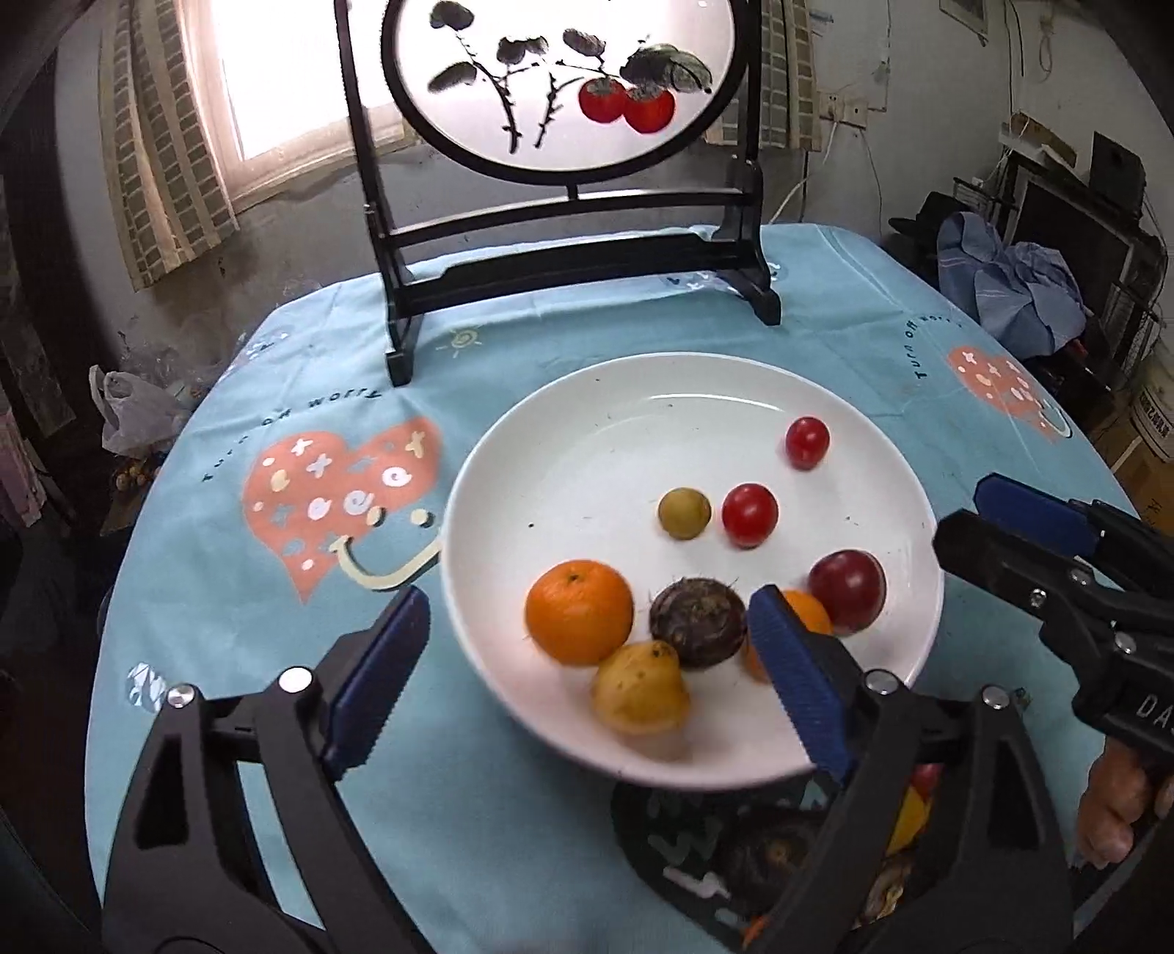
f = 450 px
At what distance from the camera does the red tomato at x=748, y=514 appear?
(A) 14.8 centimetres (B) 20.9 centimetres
B
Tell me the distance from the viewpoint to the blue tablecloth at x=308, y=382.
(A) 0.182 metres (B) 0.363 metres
B
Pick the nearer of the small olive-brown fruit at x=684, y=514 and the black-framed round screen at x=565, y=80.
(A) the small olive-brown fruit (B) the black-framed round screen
A
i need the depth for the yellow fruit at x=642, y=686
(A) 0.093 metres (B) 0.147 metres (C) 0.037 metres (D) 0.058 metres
B
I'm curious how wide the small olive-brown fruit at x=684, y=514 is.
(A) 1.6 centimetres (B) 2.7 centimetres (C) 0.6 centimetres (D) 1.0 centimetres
B
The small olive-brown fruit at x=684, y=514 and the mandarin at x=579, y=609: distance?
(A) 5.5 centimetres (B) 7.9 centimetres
B
